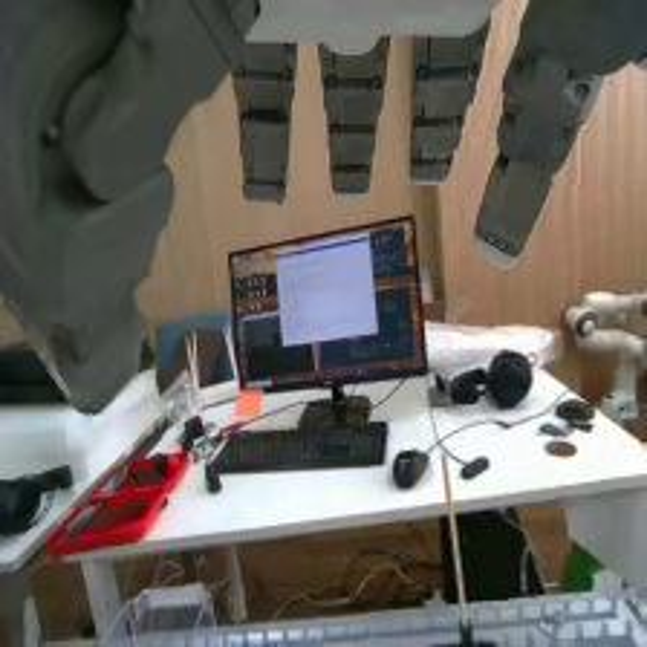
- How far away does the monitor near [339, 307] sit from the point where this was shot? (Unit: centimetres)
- Looks like 107.6 centimetres.
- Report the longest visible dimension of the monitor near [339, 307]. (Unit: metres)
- 0.518 metres.
